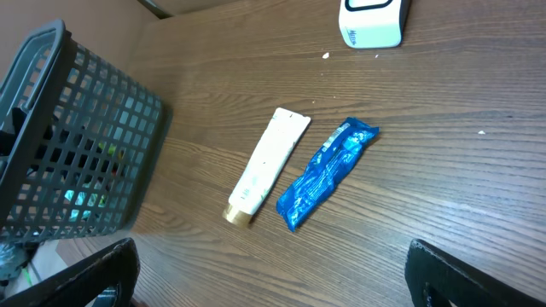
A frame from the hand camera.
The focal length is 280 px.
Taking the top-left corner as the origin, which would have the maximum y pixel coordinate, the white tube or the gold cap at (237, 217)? the gold cap
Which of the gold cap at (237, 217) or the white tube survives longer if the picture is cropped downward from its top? the gold cap
